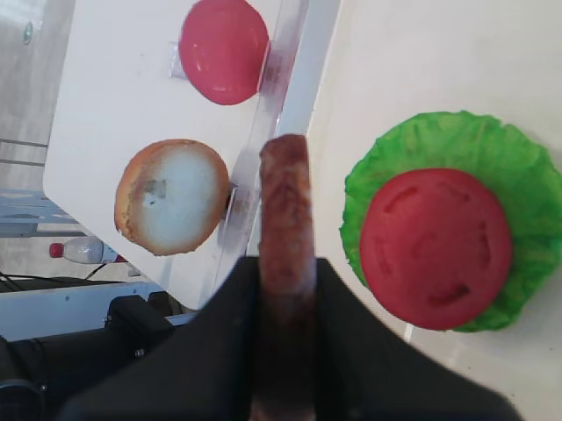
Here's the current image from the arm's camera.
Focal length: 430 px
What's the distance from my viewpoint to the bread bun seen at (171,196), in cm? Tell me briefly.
I'd say 32.8 cm.
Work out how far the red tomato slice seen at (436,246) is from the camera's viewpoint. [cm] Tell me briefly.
I'd estimate 22.1 cm.
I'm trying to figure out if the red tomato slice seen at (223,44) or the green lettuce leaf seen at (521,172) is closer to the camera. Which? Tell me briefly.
That's the green lettuce leaf.
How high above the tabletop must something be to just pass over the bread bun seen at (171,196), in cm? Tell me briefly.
Its top is 9.8 cm up.
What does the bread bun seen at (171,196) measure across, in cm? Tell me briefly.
8.8 cm
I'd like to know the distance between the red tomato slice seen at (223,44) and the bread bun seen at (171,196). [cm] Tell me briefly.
roughly 12.0 cm
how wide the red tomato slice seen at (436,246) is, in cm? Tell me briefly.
Approximately 7.7 cm.
